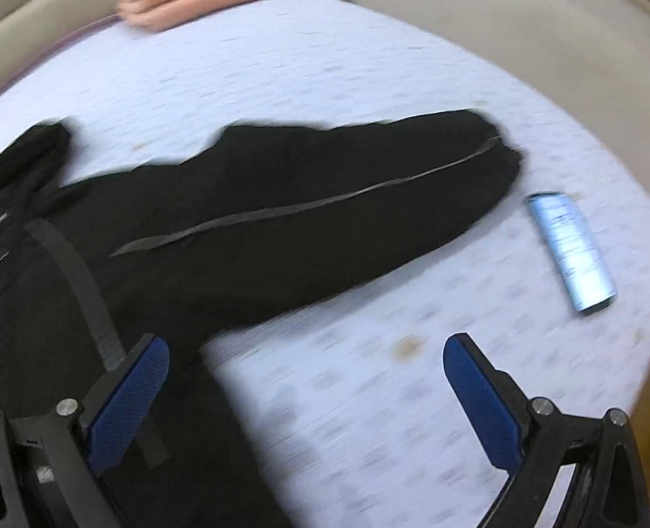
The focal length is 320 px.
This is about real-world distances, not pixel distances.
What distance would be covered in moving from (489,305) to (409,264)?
3.38 inches

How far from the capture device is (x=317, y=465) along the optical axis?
19.1cm

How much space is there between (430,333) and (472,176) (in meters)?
0.193

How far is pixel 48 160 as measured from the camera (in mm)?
323

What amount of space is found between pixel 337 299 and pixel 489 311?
0.141 m

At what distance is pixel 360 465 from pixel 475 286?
18.4 cm

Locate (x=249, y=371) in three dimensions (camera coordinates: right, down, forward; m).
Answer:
(-0.057, 0.083, 0.230)

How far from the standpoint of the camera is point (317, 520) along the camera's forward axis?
0.169m

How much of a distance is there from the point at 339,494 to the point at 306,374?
9.6cm

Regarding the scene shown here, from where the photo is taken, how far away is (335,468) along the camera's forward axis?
0.620 feet

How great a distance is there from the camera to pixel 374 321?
25.5cm

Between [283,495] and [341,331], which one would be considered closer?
[283,495]

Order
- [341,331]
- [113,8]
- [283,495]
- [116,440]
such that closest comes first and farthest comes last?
1. [116,440]
2. [283,495]
3. [341,331]
4. [113,8]

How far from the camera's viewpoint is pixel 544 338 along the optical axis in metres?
0.244

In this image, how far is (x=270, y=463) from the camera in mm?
192

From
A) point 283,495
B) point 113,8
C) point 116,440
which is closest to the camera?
point 116,440

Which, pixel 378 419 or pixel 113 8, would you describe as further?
pixel 113 8

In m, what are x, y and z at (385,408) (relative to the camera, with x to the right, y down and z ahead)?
(0.045, 0.105, 0.213)

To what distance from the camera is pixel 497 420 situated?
7.4 cm

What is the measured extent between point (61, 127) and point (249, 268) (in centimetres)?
40.5

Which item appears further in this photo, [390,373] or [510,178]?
[510,178]

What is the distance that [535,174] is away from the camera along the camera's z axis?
0.361m

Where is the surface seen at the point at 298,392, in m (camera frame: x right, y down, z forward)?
(-0.019, 0.095, 0.222)
